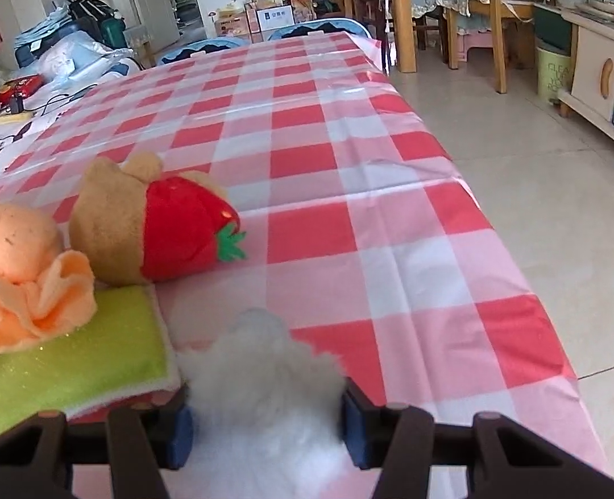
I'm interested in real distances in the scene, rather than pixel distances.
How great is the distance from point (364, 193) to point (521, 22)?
198.5 cm

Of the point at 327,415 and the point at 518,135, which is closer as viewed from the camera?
the point at 327,415

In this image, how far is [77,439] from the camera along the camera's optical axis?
0.250 feet

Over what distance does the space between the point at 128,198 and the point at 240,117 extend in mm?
280

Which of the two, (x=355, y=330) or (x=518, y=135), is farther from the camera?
(x=518, y=135)

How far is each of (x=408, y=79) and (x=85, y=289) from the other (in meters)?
1.971

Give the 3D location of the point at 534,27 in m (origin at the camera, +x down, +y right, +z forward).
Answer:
(-1.062, 1.081, 1.594)

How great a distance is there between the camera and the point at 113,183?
223 millimetres

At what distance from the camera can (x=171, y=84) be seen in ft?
2.208

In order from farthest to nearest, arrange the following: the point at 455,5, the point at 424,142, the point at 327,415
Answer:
the point at 455,5 → the point at 424,142 → the point at 327,415

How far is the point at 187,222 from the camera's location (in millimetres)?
224

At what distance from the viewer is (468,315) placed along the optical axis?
202 mm

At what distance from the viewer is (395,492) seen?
5.9 cm

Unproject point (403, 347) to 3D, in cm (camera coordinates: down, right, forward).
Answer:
(4.5, 4.6, 19.3)

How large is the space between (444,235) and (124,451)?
22.4 centimetres

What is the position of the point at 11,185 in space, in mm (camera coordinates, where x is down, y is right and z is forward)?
(-97, -394, 469)

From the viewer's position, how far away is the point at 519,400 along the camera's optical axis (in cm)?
16.0

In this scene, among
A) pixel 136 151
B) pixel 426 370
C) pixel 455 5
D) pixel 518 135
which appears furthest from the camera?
pixel 455 5

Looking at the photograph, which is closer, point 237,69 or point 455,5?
point 237,69

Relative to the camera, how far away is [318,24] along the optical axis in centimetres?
87.9

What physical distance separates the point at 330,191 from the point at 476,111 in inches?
56.48

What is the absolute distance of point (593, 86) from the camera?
3.691 ft

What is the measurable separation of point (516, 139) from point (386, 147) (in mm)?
1156
